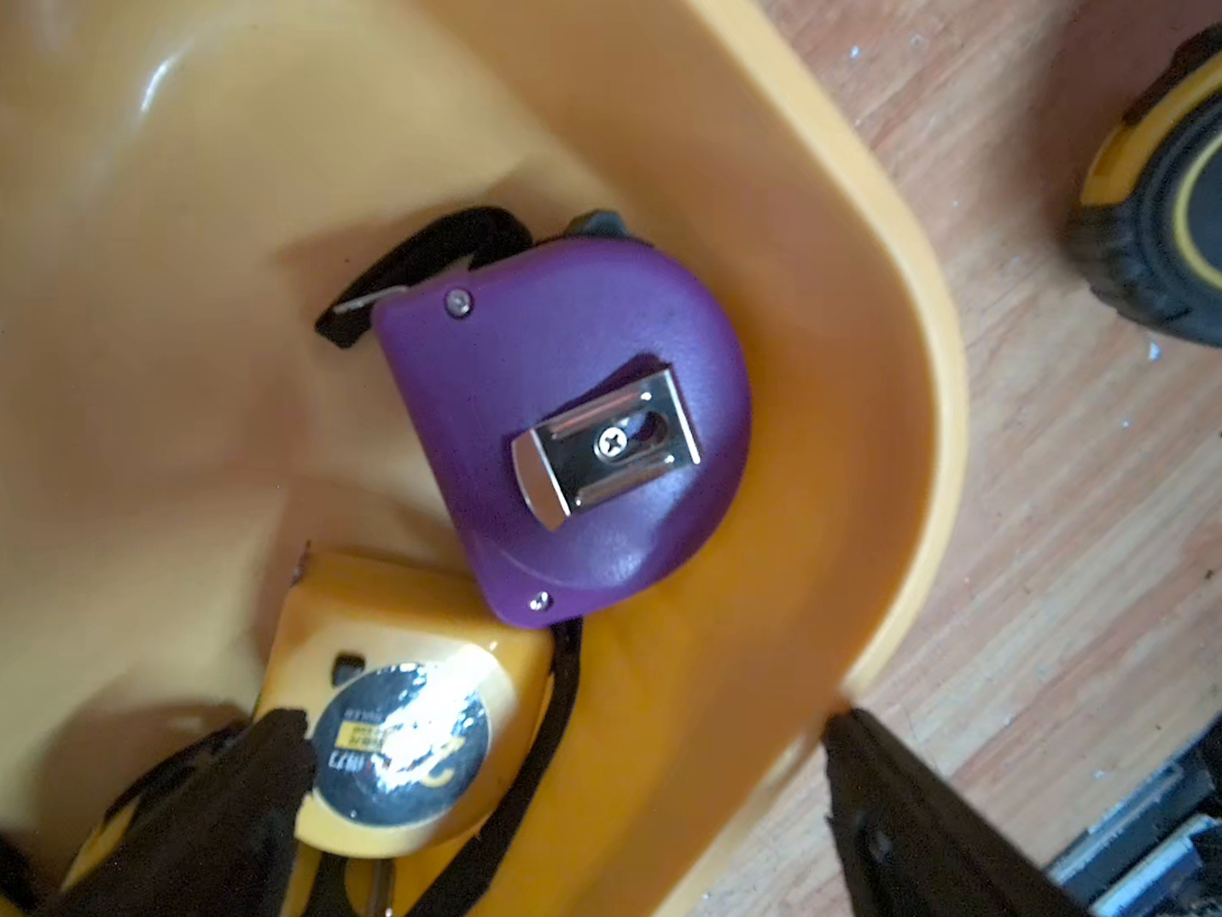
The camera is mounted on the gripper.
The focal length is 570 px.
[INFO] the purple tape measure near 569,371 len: 0.083 meters
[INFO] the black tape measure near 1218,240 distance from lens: 0.131 meters
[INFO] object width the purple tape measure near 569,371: 0.059 meters
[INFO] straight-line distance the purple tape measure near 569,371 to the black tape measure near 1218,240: 0.156 meters
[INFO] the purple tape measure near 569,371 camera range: 0.102 meters
